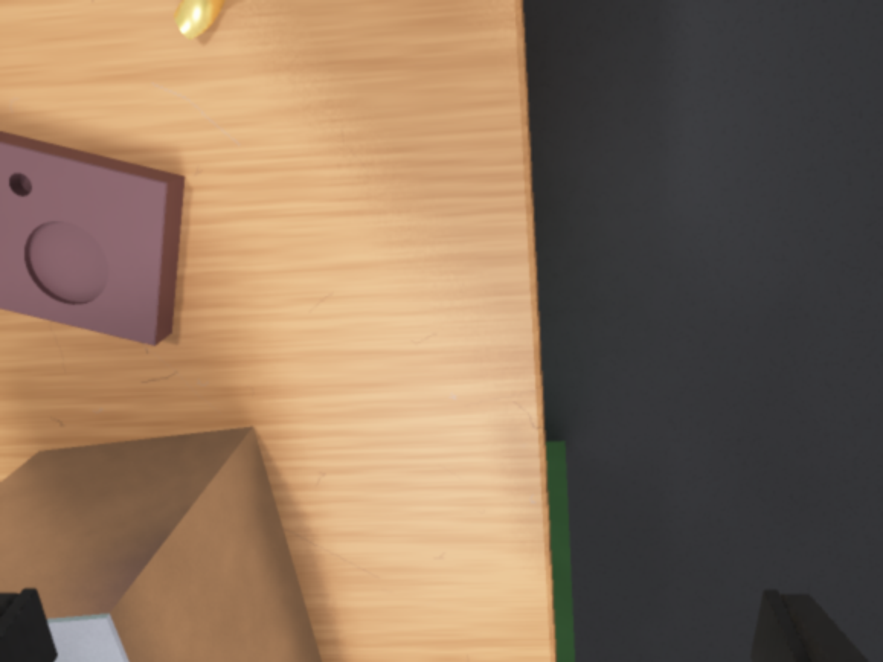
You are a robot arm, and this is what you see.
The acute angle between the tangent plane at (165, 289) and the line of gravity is 2 deg.
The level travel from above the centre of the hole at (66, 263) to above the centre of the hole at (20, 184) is 1.2 inches.
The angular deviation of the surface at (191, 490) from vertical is 0 deg.
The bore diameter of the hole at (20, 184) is 0.3 inches.
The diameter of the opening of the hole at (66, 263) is 1.2 inches.
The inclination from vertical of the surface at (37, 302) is 90 deg.
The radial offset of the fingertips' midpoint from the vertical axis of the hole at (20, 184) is 6.5 inches.
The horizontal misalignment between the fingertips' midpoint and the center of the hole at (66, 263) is 6.1 inches.
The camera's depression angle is 69 deg.
